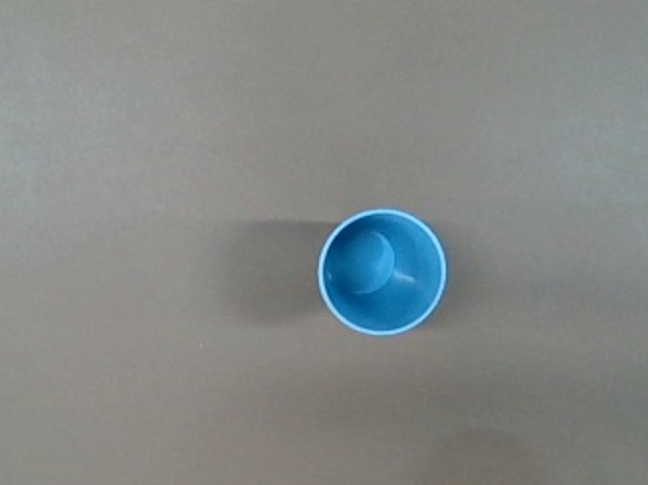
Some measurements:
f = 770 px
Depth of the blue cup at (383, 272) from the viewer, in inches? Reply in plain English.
About 23.8 inches from the camera.
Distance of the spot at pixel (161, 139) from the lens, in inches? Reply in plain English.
Around 23.4 inches.
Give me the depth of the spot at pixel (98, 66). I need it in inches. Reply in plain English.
23.1 inches, roughly.
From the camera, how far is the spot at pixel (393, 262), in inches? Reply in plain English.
Close to 24.0 inches.
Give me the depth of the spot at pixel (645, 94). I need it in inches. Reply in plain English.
It's roughly 25.2 inches from the lens.
